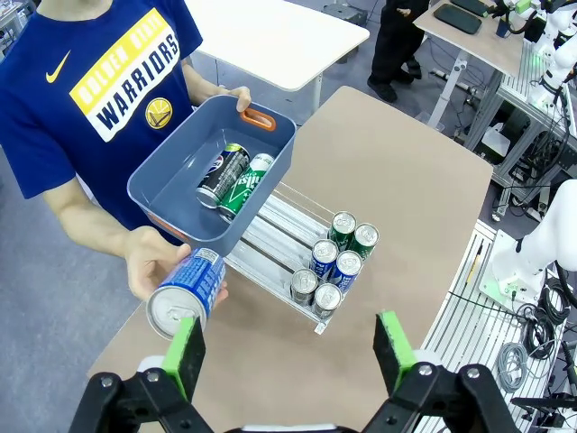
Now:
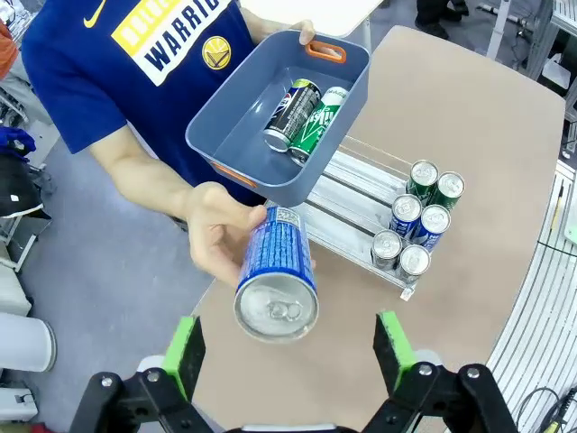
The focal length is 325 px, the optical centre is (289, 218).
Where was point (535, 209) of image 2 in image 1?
[448, 263]
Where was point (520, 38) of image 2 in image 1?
[467, 105]
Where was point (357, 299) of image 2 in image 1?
[275, 328]
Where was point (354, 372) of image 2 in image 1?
[269, 394]
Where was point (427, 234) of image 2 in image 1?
[341, 275]
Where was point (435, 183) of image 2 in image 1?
[353, 232]
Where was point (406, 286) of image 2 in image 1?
[320, 321]
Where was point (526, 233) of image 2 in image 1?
[437, 283]
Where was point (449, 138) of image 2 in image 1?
[374, 194]
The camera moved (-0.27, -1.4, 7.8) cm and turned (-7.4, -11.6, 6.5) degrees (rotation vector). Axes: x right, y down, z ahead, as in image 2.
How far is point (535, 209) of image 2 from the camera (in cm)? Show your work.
Same point in image 1: (448, 263)
Lens distortion: too large to triangulate
Depth: about 60.1 cm
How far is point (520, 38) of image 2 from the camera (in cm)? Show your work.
Same point in image 1: (467, 105)
Lens distortion: too large to triangulate
Depth: about 179.7 cm
